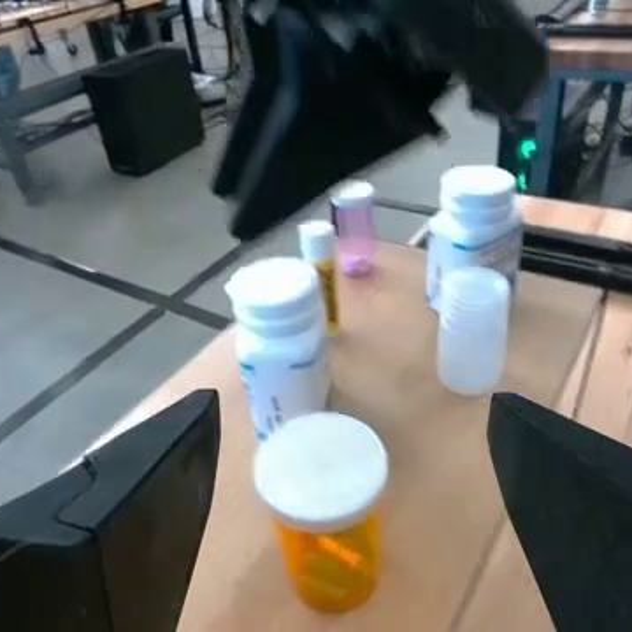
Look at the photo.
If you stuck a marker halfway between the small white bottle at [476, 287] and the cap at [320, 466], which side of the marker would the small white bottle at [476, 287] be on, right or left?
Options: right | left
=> right
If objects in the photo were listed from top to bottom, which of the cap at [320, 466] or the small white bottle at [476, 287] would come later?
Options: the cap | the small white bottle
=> the cap
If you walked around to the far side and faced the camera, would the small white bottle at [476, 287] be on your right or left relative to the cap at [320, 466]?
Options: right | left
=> left
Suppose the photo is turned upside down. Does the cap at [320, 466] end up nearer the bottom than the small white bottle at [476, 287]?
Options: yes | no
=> no
